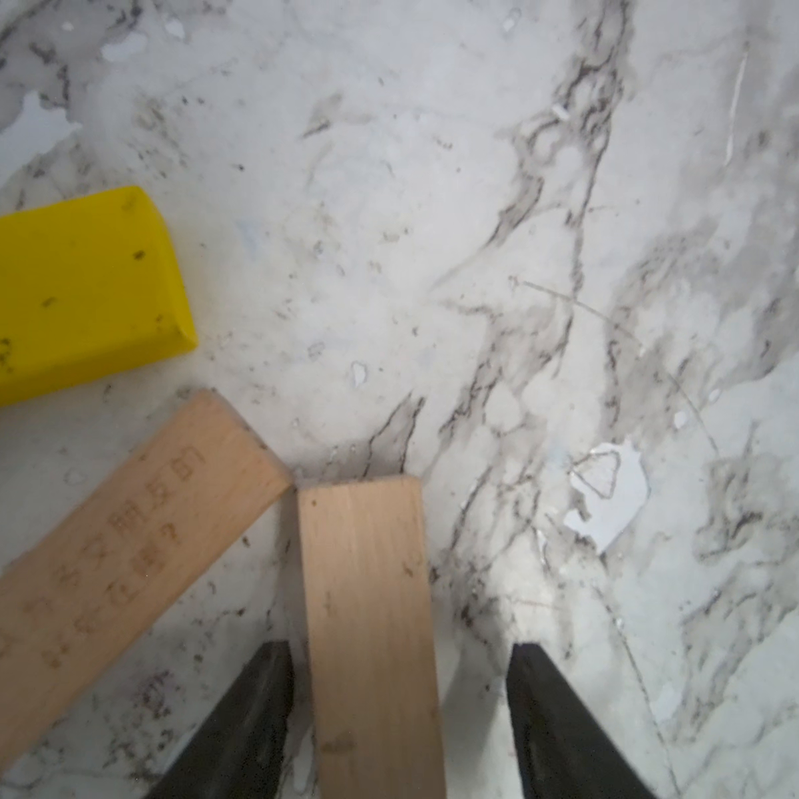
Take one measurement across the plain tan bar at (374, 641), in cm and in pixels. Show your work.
Real size ≈ 2.3 cm
Edge pixels: (309, 646), (432, 637)
Size in pixels = sqrt((432 - 309)^2 + (646 - 637)^2) = 123 px
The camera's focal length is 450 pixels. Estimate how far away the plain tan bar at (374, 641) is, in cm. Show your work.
Distance = focal length * real size / size in pixels = 450 * 2.3 / 123 = 8.4 cm
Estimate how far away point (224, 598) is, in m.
0.096
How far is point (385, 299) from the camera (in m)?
0.105
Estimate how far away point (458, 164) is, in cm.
10.9
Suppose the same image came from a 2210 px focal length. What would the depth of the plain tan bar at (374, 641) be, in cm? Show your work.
Distance = focal length * real size / size in pixels = 2210 * 2.3 / 123 = 41.3 cm
